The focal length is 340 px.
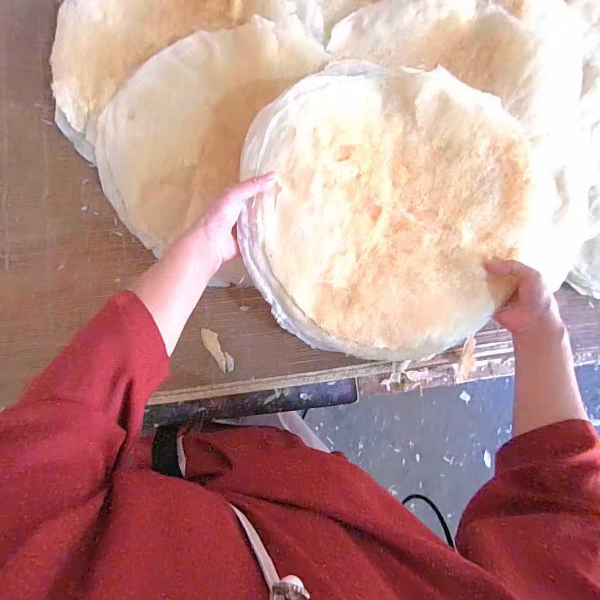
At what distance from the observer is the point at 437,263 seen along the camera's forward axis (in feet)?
1.437

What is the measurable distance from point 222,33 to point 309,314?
1.414 ft

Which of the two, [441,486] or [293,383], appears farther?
[441,486]

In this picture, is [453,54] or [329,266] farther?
[453,54]

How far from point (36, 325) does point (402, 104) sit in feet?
1.853

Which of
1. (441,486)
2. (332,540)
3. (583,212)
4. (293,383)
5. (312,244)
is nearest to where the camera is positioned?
(332,540)

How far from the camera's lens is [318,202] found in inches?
16.14

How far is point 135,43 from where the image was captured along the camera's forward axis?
49.0 cm

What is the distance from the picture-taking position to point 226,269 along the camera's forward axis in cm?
46.6

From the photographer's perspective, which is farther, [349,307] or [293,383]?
[293,383]

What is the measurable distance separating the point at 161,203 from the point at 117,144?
0.335ft

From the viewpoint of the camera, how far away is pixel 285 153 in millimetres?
407

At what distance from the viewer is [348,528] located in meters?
0.252

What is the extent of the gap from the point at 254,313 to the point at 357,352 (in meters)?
0.147

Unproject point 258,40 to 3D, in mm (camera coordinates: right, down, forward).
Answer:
(-58, -361, 474)

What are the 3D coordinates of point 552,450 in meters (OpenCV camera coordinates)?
(0.259, 0.154, 0.349)

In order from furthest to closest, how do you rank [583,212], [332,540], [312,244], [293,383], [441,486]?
[441,486] > [583,212] > [293,383] > [312,244] > [332,540]

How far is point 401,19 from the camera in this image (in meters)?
0.490

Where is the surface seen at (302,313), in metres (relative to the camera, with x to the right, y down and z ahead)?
(0.003, 0.016, 0.410)

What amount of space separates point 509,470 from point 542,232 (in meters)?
0.324

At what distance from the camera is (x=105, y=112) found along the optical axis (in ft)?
1.536

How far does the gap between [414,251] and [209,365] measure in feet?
1.006

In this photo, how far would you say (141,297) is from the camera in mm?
320
